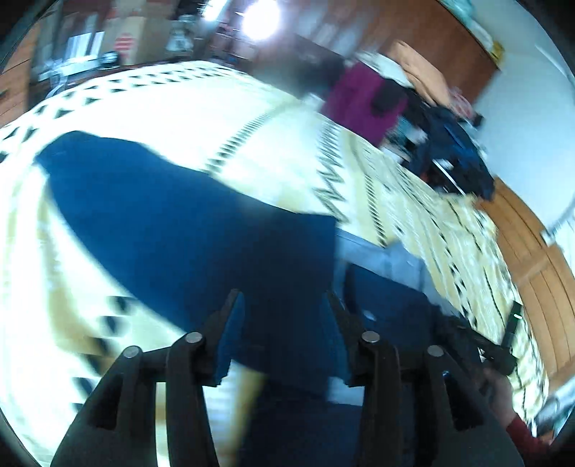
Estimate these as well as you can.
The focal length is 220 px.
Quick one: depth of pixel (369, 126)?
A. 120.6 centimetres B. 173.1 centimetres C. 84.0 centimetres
A.

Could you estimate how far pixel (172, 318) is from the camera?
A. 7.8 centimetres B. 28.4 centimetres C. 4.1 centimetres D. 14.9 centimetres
D.

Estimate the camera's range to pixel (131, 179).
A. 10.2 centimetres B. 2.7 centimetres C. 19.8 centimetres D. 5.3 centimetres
C.

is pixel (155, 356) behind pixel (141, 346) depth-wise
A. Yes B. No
B.

